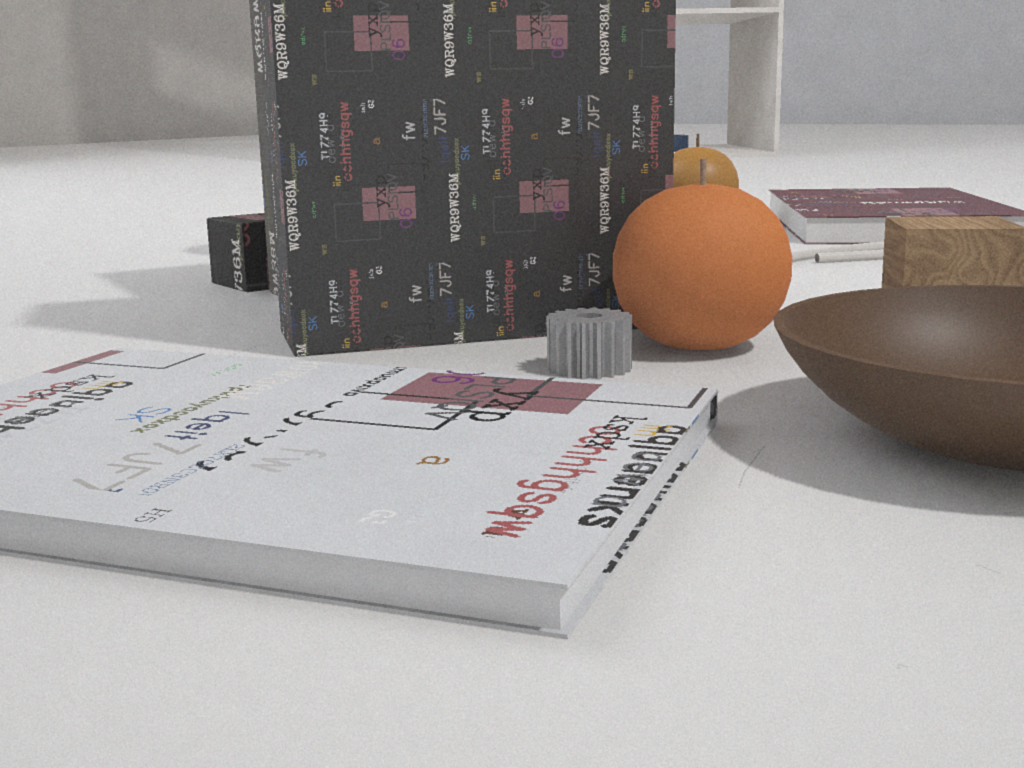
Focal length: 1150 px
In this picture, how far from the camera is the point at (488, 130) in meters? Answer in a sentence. I'd estimate 0.476m.
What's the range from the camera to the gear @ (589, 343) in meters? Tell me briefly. Estimated at 0.427m.
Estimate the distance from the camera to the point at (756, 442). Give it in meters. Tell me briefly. Depth: 0.348m.
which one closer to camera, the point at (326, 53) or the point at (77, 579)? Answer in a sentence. It looks like the point at (77, 579) is nearer.
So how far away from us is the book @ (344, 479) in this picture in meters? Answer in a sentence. The camera is 0.286m from the book @ (344, 479).
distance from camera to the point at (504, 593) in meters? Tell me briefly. 0.230m.
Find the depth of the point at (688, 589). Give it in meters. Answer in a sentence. That's 0.247m.
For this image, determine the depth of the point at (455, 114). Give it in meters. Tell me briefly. Roughly 0.470m.
